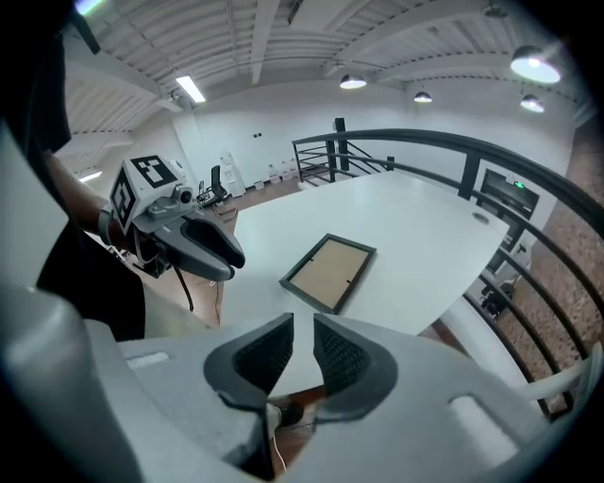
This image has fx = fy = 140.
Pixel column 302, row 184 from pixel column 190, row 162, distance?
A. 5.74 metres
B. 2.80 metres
B.
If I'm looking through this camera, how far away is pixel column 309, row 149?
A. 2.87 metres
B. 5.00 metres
A.
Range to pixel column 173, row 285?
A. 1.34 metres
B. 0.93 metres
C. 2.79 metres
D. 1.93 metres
A.
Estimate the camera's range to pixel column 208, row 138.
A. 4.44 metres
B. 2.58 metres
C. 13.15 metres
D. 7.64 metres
B.
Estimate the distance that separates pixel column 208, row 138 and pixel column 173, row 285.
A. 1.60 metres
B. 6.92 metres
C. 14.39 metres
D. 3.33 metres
D.
